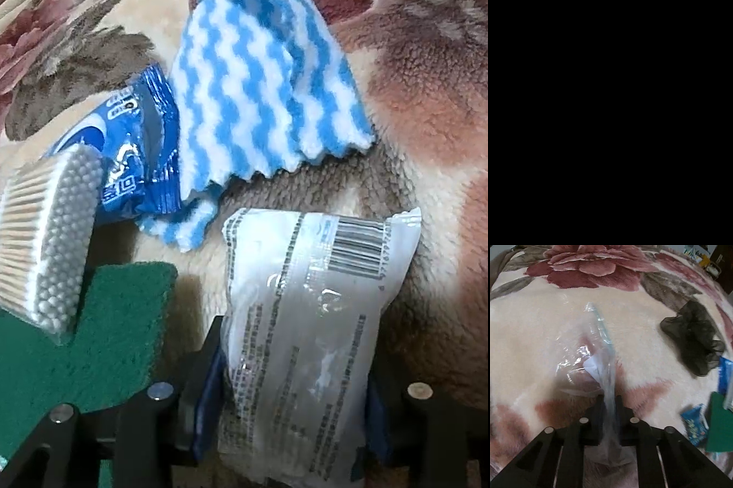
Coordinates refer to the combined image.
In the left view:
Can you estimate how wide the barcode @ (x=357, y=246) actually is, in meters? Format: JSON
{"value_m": 0.014}
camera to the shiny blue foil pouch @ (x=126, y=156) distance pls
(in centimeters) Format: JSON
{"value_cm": 12.9}
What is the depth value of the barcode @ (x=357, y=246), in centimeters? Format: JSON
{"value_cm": 9.5}
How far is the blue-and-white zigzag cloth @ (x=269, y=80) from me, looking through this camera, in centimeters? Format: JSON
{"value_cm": 12.4}
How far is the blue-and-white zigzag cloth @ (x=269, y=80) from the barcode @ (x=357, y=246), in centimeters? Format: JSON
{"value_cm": 7.7}
